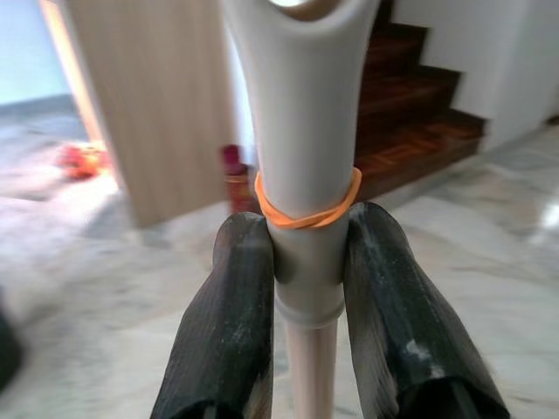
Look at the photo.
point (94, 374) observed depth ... 35.9 in
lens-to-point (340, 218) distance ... 3.0 in
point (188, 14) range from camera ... 42.1 in
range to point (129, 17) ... 39.6 in
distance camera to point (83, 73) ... 41.2 in
